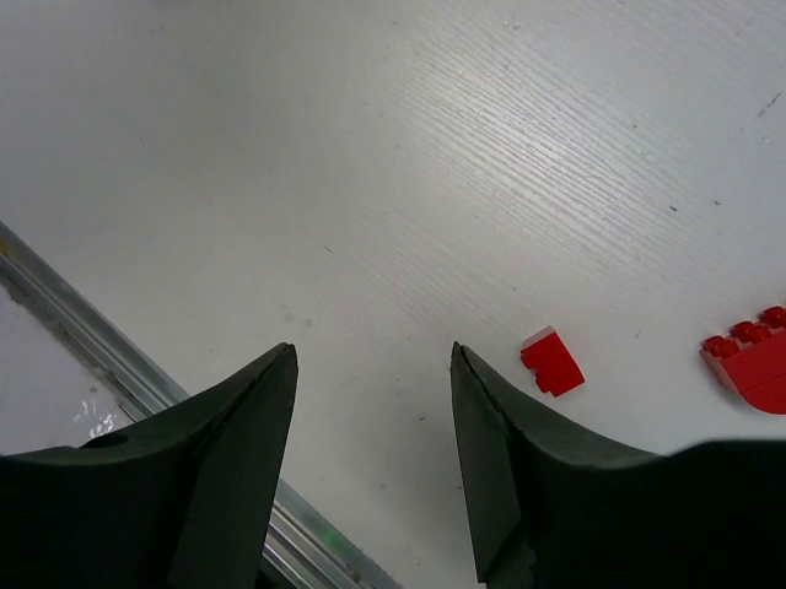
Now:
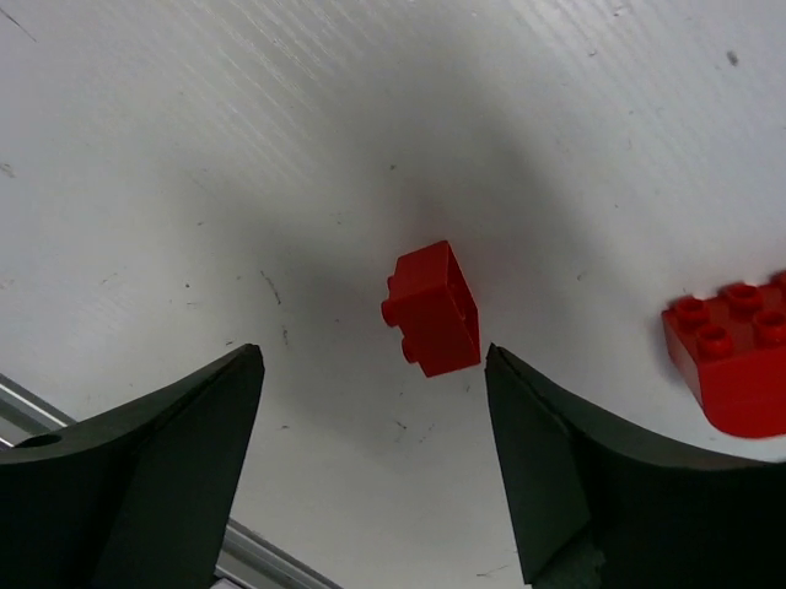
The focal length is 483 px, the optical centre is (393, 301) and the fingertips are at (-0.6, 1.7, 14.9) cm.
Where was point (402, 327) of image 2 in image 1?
[534, 367]
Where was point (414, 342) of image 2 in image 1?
[543, 376]
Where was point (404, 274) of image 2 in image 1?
[530, 344]
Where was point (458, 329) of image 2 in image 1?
[567, 363]
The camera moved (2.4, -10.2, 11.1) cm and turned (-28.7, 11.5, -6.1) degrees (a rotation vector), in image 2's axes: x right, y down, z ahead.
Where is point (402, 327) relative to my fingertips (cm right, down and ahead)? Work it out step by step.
Match in image 1: (534, 367)
Lens distortion: small
Without the rotation = (534, 367) rotated by (28.7, -11.5, 6.1) degrees = (442, 128)
Shift in y = 128 - 327 = -199 px
Pixels from centre = 128 - 301 = -173 px
Depth = (focal length × move down - pixels from centre × move ahead) / shift = (483 × (-10.2) - (-173) × 11.1) / (-199) = (-4926.6 - (-1920.3)) / (-199) = -3006.3 / (-199) = 15.1 cm
Right of the camera = (x - centre x) × depth / focal length = (402 - 393) × 15.1 / 483 = 0.3 cm
Down from the camera = (y - centre y) × depth / focal length = (327 - 301) × 15.1 / 483 = 0.8 cm
Offset = (right, down, depth) - fingertips = (0.3, 0.8, 15.1) - (-0.6, 1.7, 14.9) = (0.9, -0.9, 0.2) cm
Would the fingertips close on that exact spot? maybe
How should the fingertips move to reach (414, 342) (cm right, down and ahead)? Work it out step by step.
Match in image 1: (543, 376)
Lens distortion: small
Without the rotation = (543, 376) rotated by (28.7, -11.5, 6.1) degrees = (449, 139)
Shift in y = 139 - 342 = -203 px
Pixels from centre = 139 - 301 = -162 px
Depth = (focal length × move down - pixels from centre × move ahead) / shift = (483 × (-10.2) - (-162) × 11.1) / (-203) = (-4926.6 - (-1798.2)) / (-203) = -3128.4 / (-203) = 15.4 cm
Right of the camera = (x - centre x) × depth / focal length = (414 - 393) × 15.4 / 483 = 0.7 cm
Down from the camera = (y - centre y) × depth / focal length = (342 - 301) × 15.4 / 483 = 1.3 cm
Offset = (right, down, depth) - fingertips = (0.7, 1.3, 15.4) - (-0.6, 1.7, 14.9) = (1.3, -0.4, 0.5) cm
Would the fingertips close on that exact spot? maybe
